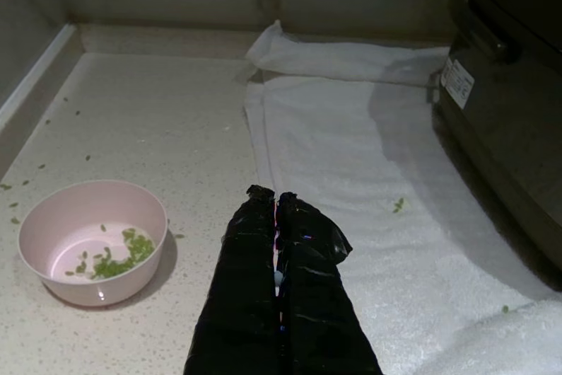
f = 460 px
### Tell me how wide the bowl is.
Roughly 11.6 cm

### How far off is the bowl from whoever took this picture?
Roughly 42.1 cm

